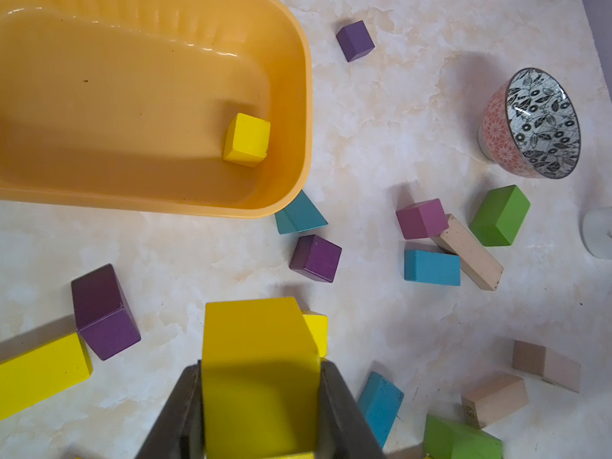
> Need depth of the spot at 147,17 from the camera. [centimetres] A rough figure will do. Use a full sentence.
From the lens, the spot at 147,17 is about 22 cm away.
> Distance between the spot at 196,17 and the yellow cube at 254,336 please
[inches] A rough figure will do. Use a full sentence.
In the real scene, the spot at 196,17 and the yellow cube at 254,336 are separated by 10 in, point to point.
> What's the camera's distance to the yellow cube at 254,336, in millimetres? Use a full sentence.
Measured from the camera, the yellow cube at 254,336 is 89 mm away.
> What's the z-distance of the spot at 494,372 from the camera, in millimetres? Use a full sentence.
In this image, the depth of the spot at 494,372 is roughly 388 mm.
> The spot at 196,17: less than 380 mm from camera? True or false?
True.
